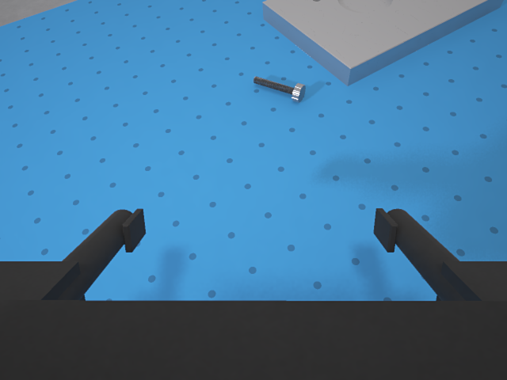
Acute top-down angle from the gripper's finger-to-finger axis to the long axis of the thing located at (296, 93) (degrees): 29 degrees
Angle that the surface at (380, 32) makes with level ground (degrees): 0 degrees
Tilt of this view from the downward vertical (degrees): 34 degrees
